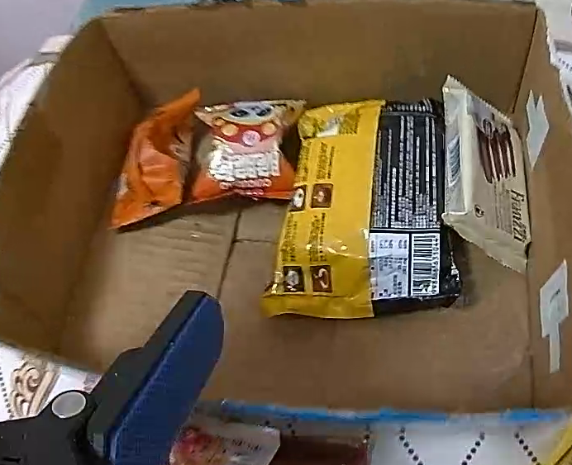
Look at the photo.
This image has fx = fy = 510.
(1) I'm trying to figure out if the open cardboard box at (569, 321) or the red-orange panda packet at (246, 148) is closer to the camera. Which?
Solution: open cardboard box
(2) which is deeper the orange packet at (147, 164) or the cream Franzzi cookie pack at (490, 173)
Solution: orange packet
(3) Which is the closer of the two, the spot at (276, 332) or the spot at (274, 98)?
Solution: spot at (276, 332)
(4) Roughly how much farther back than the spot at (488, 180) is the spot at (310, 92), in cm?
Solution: 8.6
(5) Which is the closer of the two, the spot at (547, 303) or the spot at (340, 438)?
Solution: spot at (547, 303)
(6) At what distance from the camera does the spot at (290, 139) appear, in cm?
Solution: 35.5
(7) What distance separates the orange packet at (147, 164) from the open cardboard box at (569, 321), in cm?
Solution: 28.6
